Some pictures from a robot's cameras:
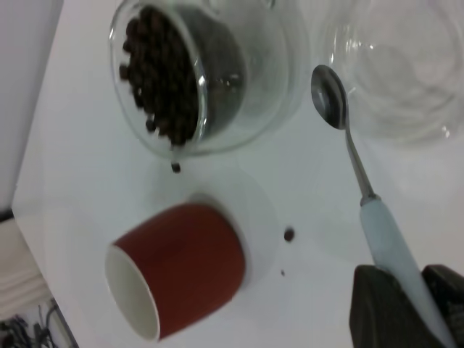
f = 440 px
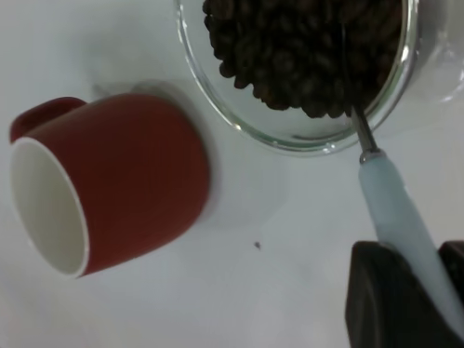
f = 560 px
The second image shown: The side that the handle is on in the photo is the left.
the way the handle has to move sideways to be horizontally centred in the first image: left.
